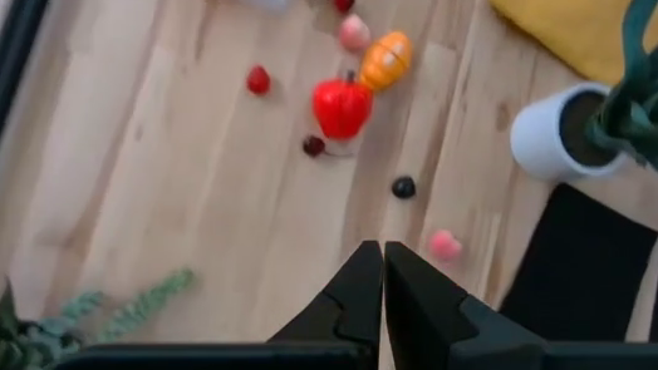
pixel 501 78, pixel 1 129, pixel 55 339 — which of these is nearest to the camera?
pixel 55 339

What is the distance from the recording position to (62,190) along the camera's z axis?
0.377 meters

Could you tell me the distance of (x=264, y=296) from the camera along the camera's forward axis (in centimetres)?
39.8

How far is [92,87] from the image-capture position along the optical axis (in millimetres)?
388

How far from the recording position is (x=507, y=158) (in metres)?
0.452

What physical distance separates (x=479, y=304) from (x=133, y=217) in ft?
1.236

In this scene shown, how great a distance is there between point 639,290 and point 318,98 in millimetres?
435

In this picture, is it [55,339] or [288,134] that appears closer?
[55,339]

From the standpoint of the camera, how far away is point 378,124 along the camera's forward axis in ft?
1.411

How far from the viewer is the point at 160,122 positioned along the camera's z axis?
0.395 meters

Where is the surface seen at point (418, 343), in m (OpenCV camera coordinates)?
(0.016, 0.028, 0.071)

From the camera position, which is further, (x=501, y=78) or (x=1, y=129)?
(x=501, y=78)

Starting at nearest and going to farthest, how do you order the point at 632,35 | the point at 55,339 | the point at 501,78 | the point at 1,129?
1. the point at 632,35
2. the point at 55,339
3. the point at 1,129
4. the point at 501,78

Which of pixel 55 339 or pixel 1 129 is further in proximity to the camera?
pixel 1 129

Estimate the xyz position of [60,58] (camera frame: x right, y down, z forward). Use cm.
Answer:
(-24.5, -11.6, 38.6)

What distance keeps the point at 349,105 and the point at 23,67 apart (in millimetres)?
295

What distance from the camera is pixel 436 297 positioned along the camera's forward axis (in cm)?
7.1

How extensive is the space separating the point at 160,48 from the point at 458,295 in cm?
40.6

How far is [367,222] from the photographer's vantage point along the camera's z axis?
420 mm

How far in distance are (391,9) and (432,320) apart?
1.435 ft

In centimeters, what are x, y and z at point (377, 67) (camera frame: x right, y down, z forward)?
(4.9, -11.8, 40.7)

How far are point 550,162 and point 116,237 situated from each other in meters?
0.431

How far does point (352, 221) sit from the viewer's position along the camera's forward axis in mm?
417
